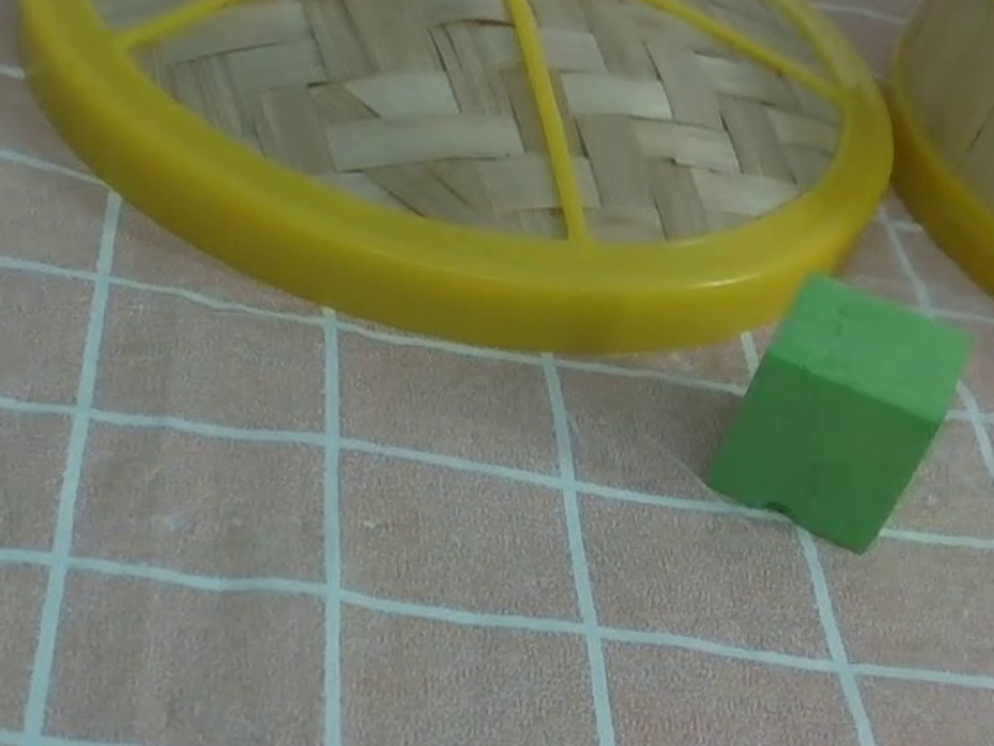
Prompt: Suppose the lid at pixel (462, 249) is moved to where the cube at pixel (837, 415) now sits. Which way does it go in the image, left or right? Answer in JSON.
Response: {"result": "right"}

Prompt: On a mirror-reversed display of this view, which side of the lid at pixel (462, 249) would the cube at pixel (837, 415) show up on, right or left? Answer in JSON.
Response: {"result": "left"}

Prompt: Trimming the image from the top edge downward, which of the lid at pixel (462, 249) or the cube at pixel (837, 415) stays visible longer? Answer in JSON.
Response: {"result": "the cube"}

